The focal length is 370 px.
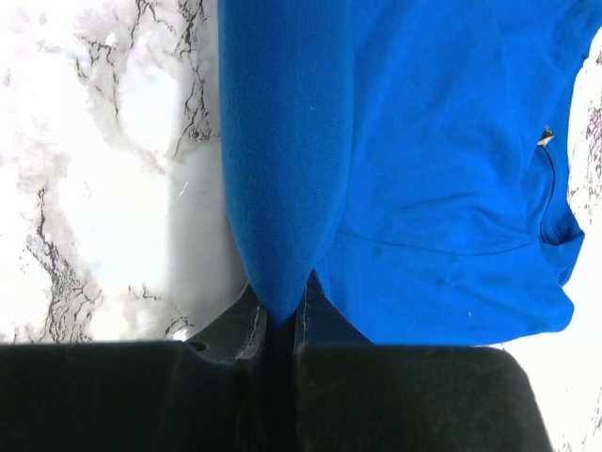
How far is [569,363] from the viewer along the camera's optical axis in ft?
0.988

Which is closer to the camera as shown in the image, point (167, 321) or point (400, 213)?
point (167, 321)

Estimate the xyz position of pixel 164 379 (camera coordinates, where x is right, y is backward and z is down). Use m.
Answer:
(-0.013, -0.034, 0.014)

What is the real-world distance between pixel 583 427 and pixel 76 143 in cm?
43.2

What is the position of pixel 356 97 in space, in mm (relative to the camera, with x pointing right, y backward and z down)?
(26, -185, -66)

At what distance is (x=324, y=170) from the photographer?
0.440 ft

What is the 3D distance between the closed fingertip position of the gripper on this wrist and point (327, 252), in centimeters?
4.5

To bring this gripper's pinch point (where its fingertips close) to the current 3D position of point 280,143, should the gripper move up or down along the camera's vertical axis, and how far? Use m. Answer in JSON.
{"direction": "up", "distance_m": 0.049}

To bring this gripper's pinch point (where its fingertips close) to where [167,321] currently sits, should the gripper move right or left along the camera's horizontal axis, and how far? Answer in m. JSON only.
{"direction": "left", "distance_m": 0.056}

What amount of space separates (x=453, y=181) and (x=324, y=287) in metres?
0.100

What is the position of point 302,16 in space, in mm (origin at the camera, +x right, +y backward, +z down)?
(0, -137, -79)

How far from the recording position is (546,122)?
0.246 metres

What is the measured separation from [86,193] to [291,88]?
94 millimetres

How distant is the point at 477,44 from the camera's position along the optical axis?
0.690 ft

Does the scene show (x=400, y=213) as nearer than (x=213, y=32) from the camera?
No

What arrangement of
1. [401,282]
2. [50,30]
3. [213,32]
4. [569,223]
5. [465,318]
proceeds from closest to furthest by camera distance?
[50,30]
[213,32]
[401,282]
[465,318]
[569,223]

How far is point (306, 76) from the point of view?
0.445 ft

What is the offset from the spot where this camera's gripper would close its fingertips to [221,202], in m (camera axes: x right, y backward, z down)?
(-0.032, -0.024, -0.031)

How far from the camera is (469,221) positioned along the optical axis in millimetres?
227

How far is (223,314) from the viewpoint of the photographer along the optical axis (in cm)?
9.7

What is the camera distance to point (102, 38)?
14.6 cm

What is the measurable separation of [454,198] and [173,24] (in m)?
0.172

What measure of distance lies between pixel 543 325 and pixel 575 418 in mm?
124

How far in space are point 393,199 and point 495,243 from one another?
0.282 feet

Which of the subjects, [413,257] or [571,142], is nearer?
[413,257]

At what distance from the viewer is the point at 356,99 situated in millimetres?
185

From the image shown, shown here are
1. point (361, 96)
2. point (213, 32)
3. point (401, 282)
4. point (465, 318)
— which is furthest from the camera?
point (465, 318)
